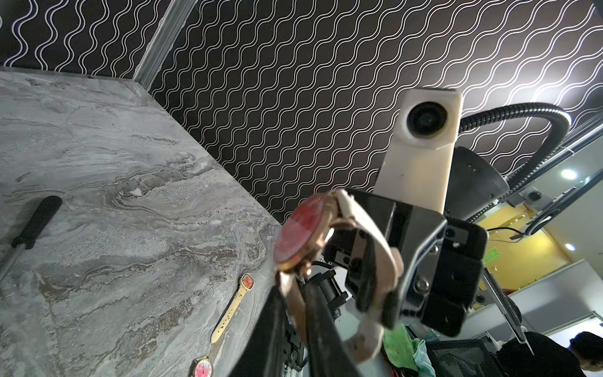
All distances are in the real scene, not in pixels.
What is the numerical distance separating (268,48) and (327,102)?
23.4cm

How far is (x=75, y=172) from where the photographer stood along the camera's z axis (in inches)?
14.77

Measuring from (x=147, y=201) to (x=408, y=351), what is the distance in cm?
89.7

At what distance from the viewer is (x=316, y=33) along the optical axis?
604mm

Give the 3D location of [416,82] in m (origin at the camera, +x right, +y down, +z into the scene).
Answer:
(0.336, -0.252, 0.593)

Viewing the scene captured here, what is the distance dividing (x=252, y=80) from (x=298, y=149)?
25.3 centimetres

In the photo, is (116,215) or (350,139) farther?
(350,139)

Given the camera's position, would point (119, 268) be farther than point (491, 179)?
Yes

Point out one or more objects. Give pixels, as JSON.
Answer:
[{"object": "red dial", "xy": [298, 235]}]

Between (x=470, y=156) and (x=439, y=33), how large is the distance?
1.740ft

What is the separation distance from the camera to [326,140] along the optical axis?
0.690m

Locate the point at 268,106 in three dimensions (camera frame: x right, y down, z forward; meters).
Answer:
(-0.095, -0.221, 0.692)

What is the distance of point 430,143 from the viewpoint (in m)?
0.138

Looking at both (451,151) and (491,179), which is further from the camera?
(491,179)

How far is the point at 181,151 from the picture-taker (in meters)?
0.622

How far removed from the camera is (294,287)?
0.084 m

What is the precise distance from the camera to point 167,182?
20.27 inches

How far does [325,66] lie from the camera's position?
24.58 inches
